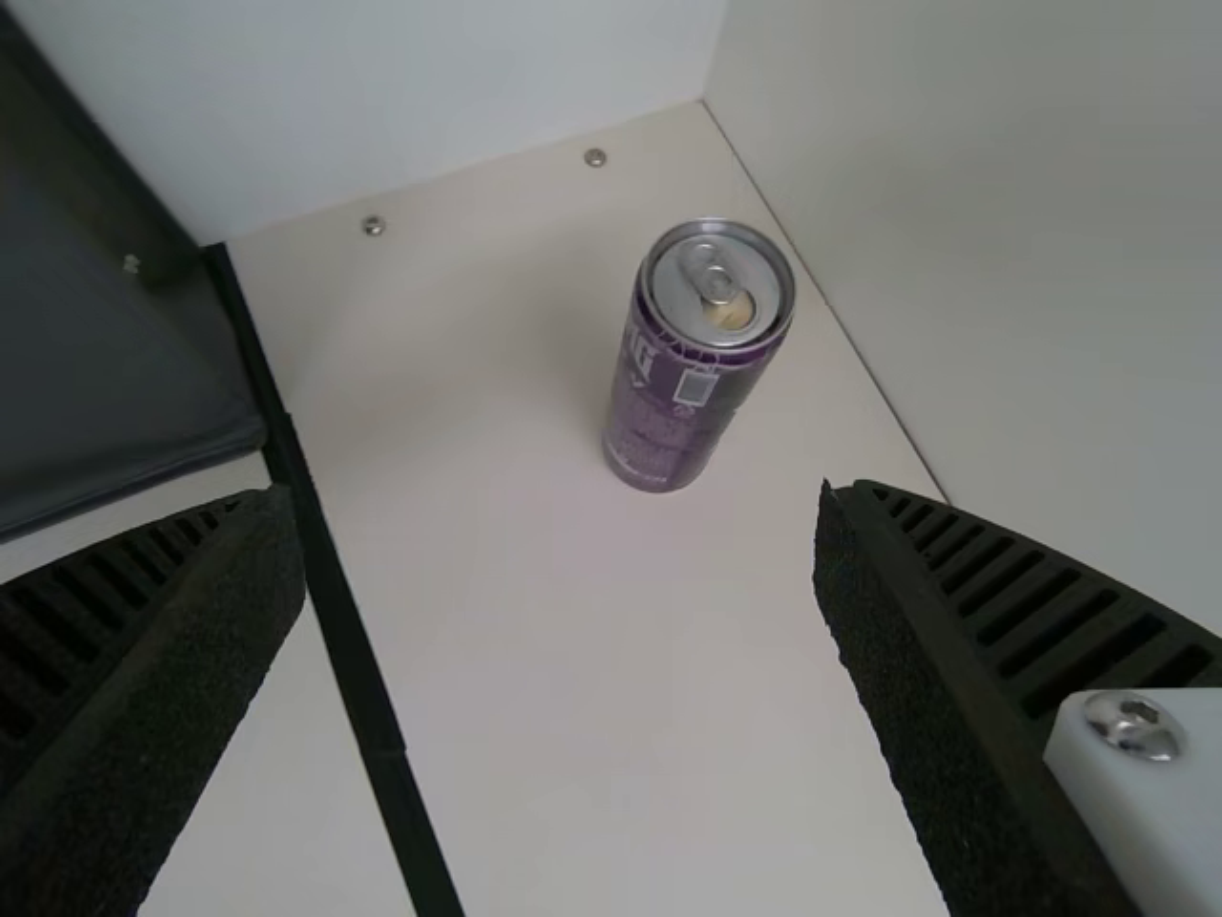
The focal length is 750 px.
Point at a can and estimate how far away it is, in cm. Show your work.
Location: (711, 310)
Edges: (623, 341), (761, 372)
Size in pixels = √((761 - 623)² + (372 - 341)²) = 141 px
Actual size ≈ 5.1 cm
Distance = focal length × actual size / size in pixels = 750 × 5.1 / 141 = 27.1 cm
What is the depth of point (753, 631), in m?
0.368
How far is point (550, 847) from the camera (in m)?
0.327
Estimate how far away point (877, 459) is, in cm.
40.7
